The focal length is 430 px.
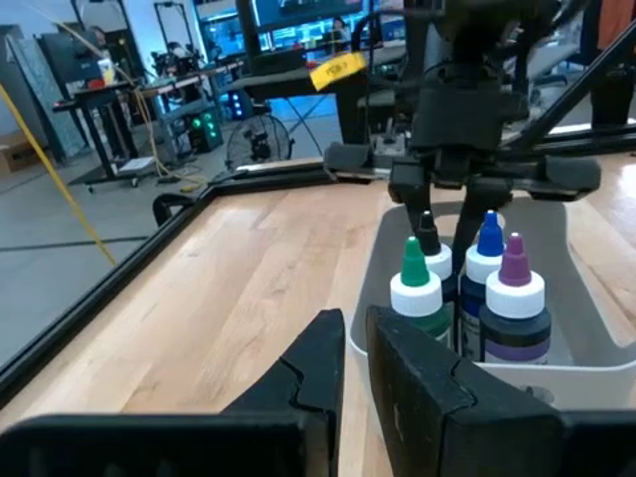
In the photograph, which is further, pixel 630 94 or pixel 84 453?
pixel 630 94

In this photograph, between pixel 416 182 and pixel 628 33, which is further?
pixel 628 33

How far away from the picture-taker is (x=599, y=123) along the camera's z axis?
70.2 centimetres

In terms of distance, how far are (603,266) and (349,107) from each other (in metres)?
0.799

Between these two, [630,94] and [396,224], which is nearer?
[396,224]

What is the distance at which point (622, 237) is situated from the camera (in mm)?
426

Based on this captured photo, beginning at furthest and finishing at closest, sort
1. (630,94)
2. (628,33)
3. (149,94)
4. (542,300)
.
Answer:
(149,94) > (630,94) > (628,33) > (542,300)

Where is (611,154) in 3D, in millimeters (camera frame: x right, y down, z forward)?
(425, -122, 624)

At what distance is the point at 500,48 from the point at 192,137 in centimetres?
427.6

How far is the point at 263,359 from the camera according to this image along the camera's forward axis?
350 mm

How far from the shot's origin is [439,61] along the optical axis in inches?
10.93

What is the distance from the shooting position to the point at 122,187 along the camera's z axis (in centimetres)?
388.0

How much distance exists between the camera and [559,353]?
0.301 meters

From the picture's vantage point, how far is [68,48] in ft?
11.838

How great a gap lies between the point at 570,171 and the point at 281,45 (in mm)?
1088

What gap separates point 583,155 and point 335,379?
70.7cm

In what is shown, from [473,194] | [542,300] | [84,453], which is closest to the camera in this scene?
[84,453]

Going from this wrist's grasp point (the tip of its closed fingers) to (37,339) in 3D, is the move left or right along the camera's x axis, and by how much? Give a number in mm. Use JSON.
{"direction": "left", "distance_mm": 280}

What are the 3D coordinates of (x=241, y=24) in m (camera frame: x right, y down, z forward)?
(-0.206, -0.577, 1.153)

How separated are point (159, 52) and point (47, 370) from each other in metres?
4.569

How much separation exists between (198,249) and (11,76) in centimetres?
537.4

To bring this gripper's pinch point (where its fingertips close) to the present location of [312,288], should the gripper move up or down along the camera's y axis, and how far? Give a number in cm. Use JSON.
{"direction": "down", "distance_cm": 3.1}

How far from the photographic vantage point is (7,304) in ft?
7.408

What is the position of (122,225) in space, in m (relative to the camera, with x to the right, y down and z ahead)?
(-1.369, -0.088, 2.970)

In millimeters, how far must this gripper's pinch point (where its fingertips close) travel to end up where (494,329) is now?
141

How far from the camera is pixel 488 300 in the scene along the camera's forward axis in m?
0.227

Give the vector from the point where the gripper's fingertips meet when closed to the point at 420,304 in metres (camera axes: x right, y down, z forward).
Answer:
(0.046, 0.015, 0.118)
